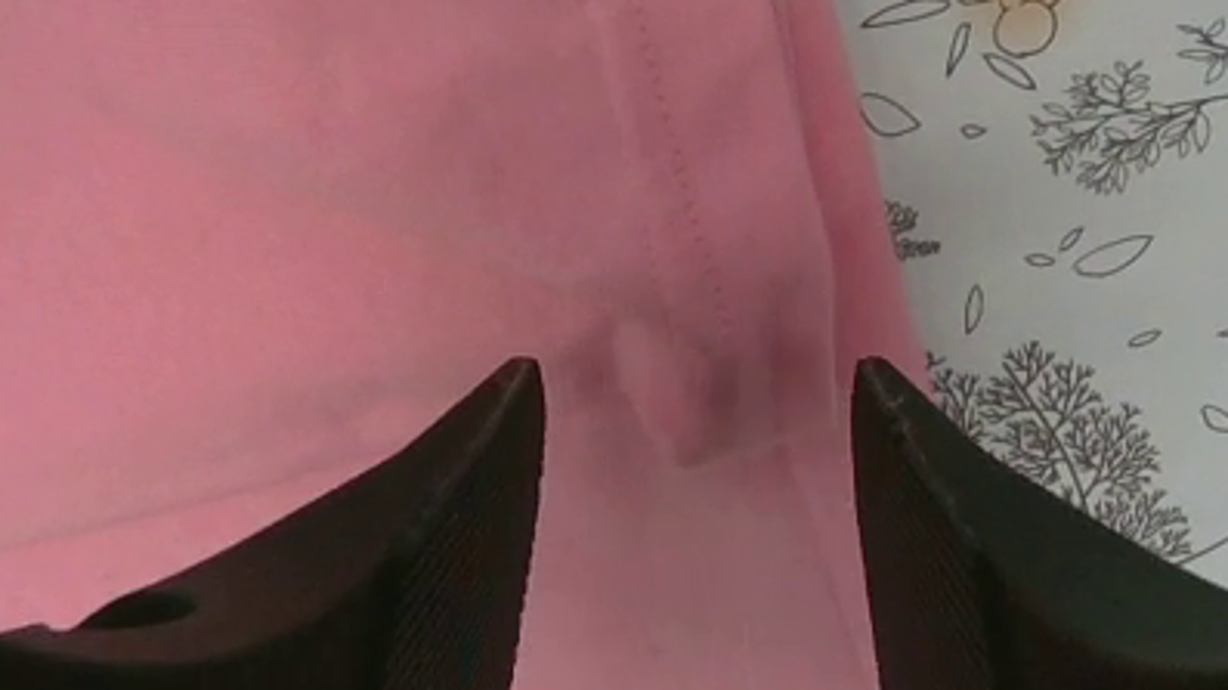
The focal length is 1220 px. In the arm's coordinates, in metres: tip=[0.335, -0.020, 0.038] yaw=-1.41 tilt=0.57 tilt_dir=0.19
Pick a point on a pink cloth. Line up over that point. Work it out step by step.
Pink cloth: pixel (171, 140)
Going straight down, the gripper lands at: (701, 309)
Gap right in the image ≈ -0.074 m
Gap up in the image ≈ 0.024 m
Image right, in the arm's axes = (cos(yaw), sin(yaw)) = (cos(-1.41), sin(-1.41)) = (0.160, -0.987)
Image up, in the arm's axes = (-sin(yaw), cos(yaw)) = (0.987, 0.160)
Move = gap right × image right + gap up × image up = -0.074 × (0.160, -0.987) + 0.024 × (0.987, 0.160) = (0.012, 0.077) m
New position = tip + move = (0.335, -0.020) + (0.012, 0.077) = (0.347, 0.057) m
Distance to move = √(0.012² + 0.077²) = 0.078 m
Lined up already (within 0.02 m)? 0.078 ≥ 0.02, so no
